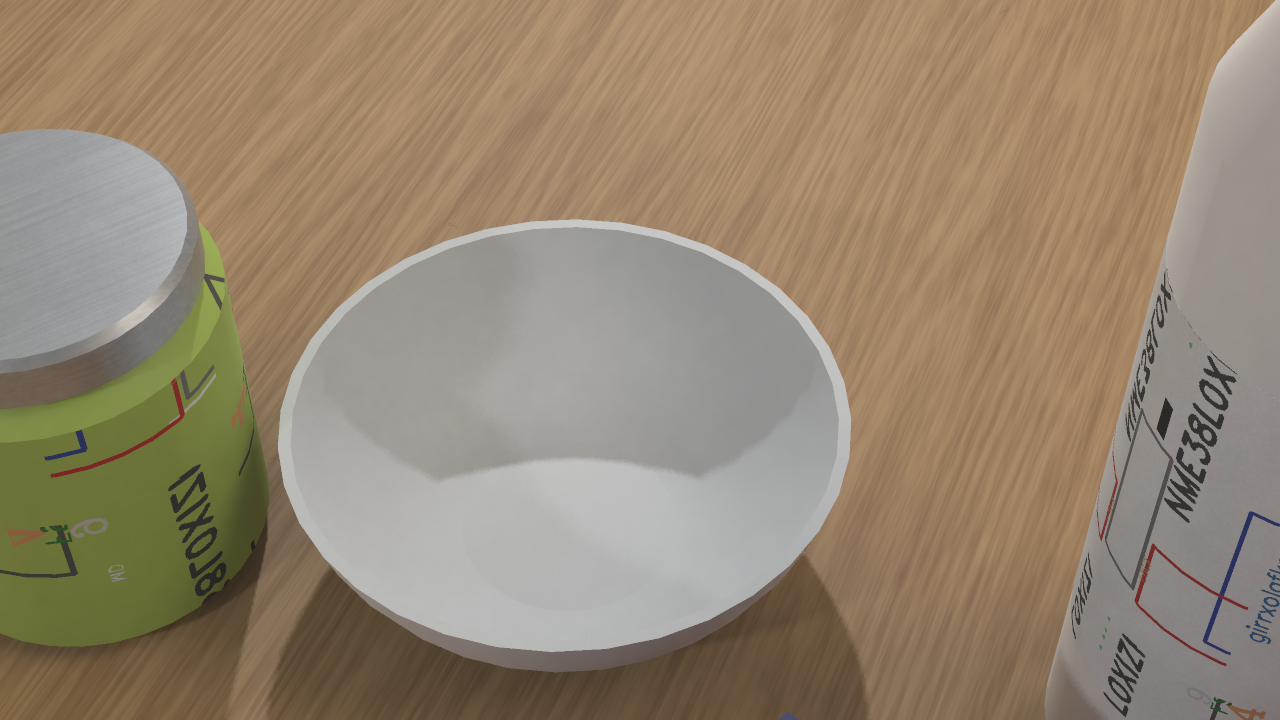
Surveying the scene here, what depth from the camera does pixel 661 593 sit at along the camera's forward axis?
19.55 inches

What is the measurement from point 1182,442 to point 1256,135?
0.225 feet

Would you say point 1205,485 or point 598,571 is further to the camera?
point 598,571

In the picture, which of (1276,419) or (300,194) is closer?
(1276,419)

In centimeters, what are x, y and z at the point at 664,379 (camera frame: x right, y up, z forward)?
(0.7, -0.5, 53.3)

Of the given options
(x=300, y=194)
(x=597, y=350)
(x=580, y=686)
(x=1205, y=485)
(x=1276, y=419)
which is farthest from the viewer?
(x=300, y=194)

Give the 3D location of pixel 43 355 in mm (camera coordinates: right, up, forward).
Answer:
(-126, 1, 418)

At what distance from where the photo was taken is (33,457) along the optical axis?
432mm

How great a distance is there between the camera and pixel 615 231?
0.526 m

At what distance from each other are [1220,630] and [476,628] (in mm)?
180

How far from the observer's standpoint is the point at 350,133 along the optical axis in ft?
2.045

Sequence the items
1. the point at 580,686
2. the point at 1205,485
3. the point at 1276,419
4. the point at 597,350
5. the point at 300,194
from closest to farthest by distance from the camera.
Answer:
the point at 1276,419, the point at 1205,485, the point at 580,686, the point at 597,350, the point at 300,194

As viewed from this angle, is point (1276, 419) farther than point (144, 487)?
No

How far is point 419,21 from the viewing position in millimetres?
662

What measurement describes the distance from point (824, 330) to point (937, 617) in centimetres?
10.2

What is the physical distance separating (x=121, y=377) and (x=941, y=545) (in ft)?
0.694

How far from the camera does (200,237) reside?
1.483ft

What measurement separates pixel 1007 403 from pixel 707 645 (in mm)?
117

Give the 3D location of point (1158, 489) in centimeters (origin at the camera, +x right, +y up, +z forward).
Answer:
(10.1, -2.5, 38.6)

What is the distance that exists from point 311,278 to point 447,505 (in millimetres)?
100

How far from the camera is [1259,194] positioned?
32.7cm

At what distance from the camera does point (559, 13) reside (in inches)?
26.20

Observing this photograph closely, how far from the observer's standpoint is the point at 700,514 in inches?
20.22
